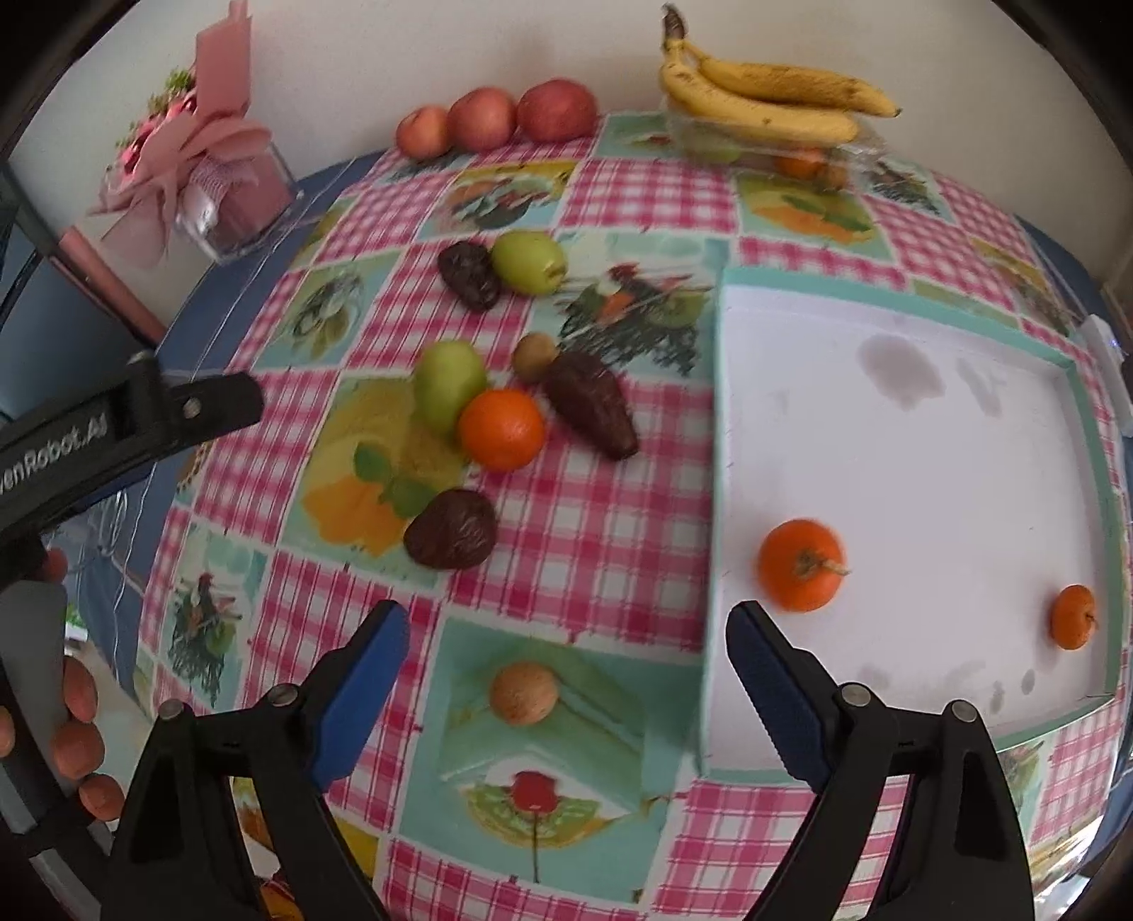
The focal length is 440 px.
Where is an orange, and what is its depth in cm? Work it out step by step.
Position in the image: (501, 430)
Edge pixels: (463, 449), (538, 411)
Apparent size = √((538 − 463)² + (449 − 411)²) = 84 px
True size ≈ 3.6 cm
Distance from the camera = focal length × true size ÷ apparent size = 440 × 3.6 ÷ 84 = 18.9 cm
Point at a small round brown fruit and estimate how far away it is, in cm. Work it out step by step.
Position in the image: (537, 350)
Edge pixels: (518, 377), (548, 334)
Apparent size = √((548 − 518)² + (377 − 334)²) = 52 px
True size ≈ 2.6 cm
Distance from the camera = focal length × true size ÷ apparent size = 440 × 2.6 ÷ 52 = 22.0 cm
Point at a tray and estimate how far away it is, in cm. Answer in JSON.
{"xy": [911, 424], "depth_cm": 16.8}
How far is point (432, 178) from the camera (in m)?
0.327
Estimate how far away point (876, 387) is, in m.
0.179
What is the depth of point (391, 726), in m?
0.165
